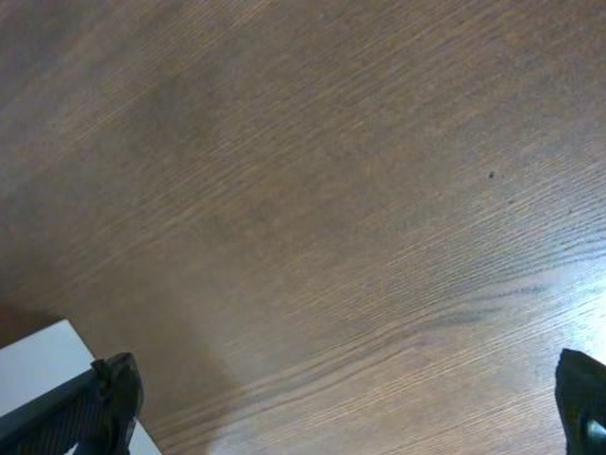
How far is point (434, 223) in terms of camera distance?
0.962 feet

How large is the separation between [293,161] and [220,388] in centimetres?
20.4

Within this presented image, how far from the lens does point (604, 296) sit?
27.2 cm

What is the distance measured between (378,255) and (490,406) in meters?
0.146

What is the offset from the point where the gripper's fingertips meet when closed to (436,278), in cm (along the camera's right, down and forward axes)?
(9.2, 0.4, 20.5)

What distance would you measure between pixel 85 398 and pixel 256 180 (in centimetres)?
25.2

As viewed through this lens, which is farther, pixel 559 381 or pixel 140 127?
pixel 140 127

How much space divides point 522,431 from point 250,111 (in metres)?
0.322

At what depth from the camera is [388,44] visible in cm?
28.3

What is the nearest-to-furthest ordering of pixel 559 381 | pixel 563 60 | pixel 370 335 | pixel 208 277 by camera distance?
1. pixel 559 381
2. pixel 563 60
3. pixel 370 335
4. pixel 208 277

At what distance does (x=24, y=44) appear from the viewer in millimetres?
351

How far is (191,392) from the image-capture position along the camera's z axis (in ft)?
1.198

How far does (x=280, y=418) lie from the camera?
348mm

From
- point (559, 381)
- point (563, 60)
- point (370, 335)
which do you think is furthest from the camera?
point (370, 335)

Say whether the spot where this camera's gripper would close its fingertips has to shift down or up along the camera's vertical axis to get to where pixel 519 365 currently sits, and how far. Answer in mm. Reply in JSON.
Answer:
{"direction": "down", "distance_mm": 70}

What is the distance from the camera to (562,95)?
260 mm

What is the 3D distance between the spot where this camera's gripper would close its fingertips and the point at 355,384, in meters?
0.253

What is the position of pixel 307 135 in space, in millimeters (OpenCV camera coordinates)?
(4, -68, 306)

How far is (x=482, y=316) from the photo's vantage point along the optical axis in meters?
0.295

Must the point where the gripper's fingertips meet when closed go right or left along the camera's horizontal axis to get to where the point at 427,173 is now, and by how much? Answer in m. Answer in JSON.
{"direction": "right", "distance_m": 0.082}

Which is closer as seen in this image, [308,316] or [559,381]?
[559,381]

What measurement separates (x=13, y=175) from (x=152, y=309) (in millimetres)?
168

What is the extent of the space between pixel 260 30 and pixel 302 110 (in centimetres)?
6.5

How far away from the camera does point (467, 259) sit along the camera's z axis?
0.291m

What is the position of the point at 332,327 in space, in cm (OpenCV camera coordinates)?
(2.4, 8.0, 32.5)

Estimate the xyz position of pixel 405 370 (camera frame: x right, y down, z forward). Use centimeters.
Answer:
(8.1, 11.3, 31.6)

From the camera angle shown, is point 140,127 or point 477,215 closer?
point 477,215
